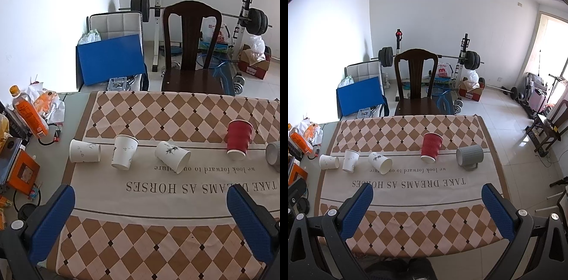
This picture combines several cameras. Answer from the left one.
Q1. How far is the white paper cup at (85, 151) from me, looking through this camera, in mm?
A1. about 540mm

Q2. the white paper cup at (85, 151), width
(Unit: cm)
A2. about 6.2cm

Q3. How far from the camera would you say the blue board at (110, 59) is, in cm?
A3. about 121.7cm

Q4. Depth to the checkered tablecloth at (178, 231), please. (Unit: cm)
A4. about 45.2cm

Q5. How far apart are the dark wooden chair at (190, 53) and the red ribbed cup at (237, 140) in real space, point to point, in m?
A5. about 0.996m

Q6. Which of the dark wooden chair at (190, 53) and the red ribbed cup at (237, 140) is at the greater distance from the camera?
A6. the dark wooden chair

